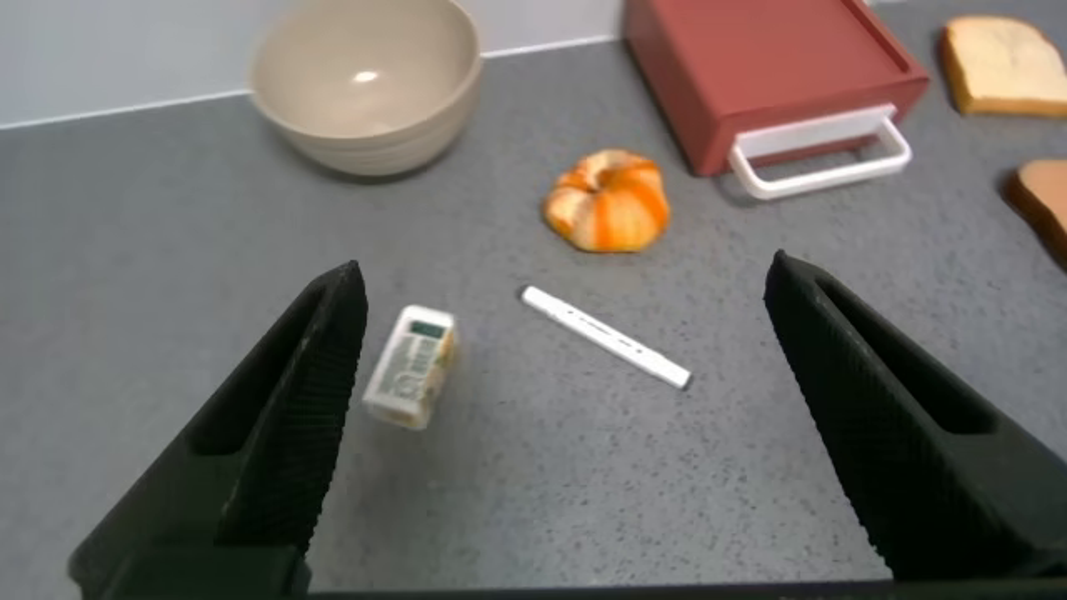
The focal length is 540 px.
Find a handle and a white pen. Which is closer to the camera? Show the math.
Handle: at (846, 125), depth ≈ 47.4 cm
White pen: at (621, 344), depth ≈ 41.3 cm
Depths: 41.3 < 47.4
Closer to the camera: white pen
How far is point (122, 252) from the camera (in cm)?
48.0
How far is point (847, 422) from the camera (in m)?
0.092
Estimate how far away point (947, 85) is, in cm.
56.0
